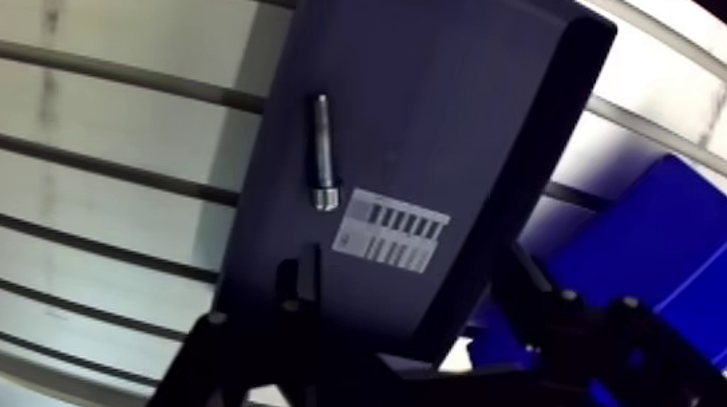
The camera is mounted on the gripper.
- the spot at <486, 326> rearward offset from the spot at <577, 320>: 16.4 cm
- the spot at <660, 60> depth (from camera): 22.6 cm
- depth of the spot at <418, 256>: 26.0 cm
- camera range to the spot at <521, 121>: 22.9 cm
